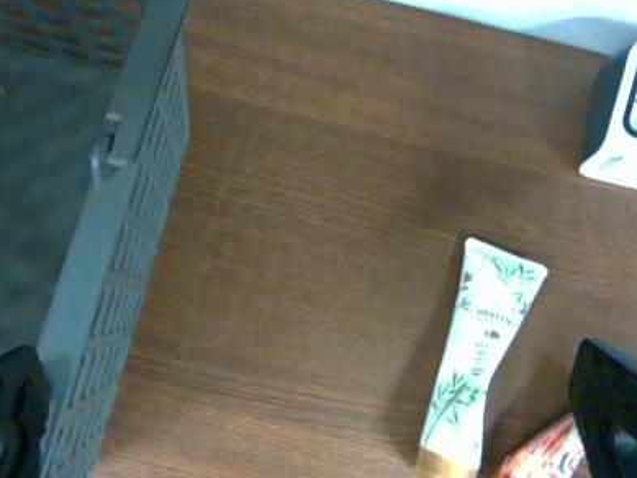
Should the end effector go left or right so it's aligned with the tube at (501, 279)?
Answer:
Right, judging by the image.
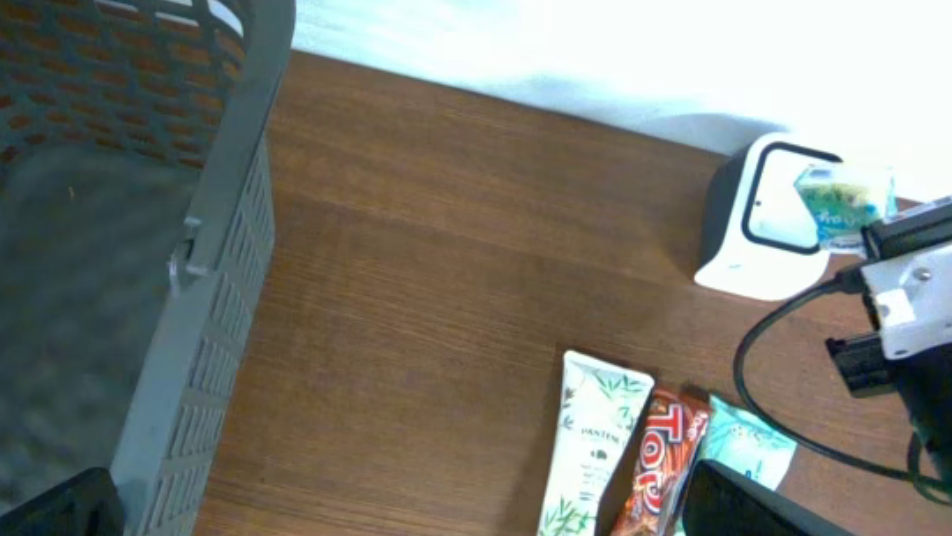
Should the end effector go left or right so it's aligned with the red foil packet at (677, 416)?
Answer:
Right, judging by the image.
